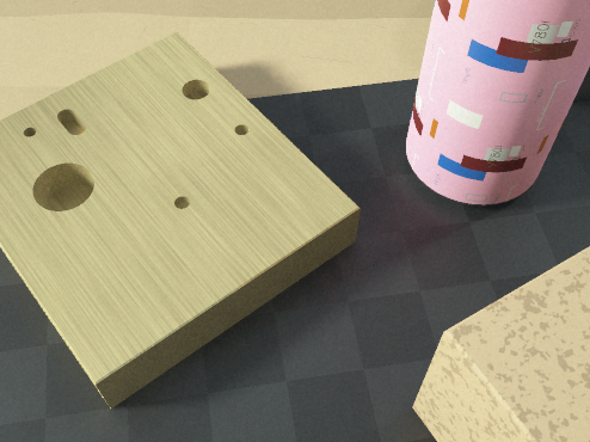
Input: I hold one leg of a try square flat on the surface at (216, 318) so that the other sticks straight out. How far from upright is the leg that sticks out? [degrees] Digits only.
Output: 90
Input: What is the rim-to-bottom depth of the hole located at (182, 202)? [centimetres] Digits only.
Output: 0.3
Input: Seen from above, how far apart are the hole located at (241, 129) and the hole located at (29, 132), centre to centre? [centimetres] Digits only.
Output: 7.9
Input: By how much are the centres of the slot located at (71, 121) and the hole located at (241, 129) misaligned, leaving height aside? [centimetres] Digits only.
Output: 6.4
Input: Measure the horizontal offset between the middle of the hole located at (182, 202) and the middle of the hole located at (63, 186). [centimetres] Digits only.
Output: 4.3
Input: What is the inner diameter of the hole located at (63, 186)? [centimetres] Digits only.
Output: 2.2
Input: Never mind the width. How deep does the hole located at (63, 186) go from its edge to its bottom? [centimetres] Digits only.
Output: 1.3
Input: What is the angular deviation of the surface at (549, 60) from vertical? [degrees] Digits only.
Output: 0
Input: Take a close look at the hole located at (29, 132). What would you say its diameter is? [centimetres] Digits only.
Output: 0.5
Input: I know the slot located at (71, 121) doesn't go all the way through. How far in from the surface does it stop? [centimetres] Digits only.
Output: 0.6
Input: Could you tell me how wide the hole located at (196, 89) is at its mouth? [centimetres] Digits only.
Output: 1.1
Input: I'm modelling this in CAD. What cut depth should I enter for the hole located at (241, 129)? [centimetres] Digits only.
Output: 0.4
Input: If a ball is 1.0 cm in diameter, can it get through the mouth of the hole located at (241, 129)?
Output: No
